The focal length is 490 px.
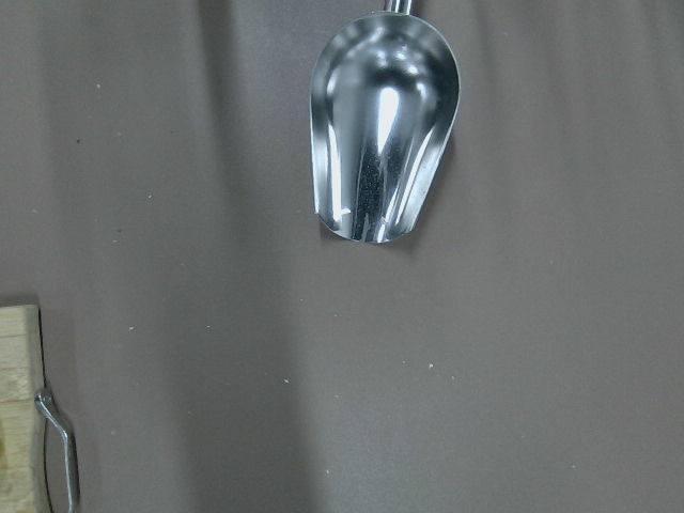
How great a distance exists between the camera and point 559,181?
0.355 meters

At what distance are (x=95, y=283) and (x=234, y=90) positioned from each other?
0.570 ft

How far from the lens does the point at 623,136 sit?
35.5 centimetres

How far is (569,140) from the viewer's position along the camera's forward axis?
356mm

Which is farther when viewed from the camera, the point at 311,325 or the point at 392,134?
the point at 311,325

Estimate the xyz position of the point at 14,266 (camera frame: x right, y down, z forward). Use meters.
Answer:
(-0.240, 0.009, 0.360)

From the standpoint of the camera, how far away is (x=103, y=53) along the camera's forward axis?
36.7 cm

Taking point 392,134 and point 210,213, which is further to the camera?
point 210,213

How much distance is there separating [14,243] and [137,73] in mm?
154

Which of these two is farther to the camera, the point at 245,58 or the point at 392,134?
the point at 245,58

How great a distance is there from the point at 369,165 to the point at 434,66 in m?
0.075

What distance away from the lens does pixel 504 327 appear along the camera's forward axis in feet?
1.151

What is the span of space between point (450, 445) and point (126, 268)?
0.264 meters

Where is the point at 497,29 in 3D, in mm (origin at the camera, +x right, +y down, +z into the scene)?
(113, -165, 361)

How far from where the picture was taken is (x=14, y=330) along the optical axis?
341mm

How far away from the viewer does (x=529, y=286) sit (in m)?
0.352

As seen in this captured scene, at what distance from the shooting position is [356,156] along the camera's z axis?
335 mm

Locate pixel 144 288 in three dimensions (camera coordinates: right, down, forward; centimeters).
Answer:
(-14.4, 2.4, 35.8)

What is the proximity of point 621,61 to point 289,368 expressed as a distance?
1.074 ft

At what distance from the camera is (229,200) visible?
1.180ft

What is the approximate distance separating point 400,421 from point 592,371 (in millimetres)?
140
